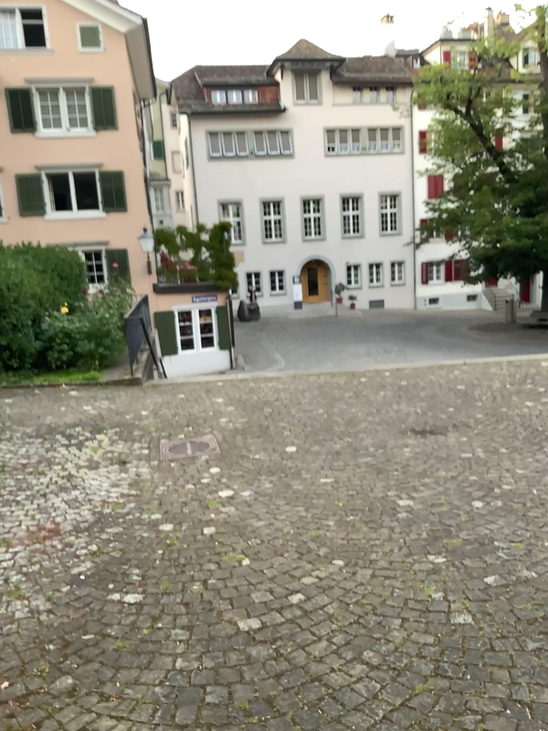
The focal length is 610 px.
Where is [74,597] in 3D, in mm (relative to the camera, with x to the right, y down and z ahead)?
(-1036, 1204, 3162)

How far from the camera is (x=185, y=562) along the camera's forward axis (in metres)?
3.52

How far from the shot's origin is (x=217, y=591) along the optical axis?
3.16 m

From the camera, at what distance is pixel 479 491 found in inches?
171

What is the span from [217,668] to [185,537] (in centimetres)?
142

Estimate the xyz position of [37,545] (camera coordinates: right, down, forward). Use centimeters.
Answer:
(-149, 114, 383)

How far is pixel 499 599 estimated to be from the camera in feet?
9.51

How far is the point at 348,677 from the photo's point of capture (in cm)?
242

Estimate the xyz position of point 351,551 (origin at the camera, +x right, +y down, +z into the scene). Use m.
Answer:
(0.44, 1.08, 3.52)

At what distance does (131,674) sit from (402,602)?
1274 mm

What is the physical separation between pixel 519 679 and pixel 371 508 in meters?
1.88

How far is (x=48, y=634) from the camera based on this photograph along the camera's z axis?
283 centimetres

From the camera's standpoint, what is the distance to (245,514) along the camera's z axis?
4.23m

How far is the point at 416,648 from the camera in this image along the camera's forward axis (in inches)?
101

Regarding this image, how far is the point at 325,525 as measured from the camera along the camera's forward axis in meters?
3.93
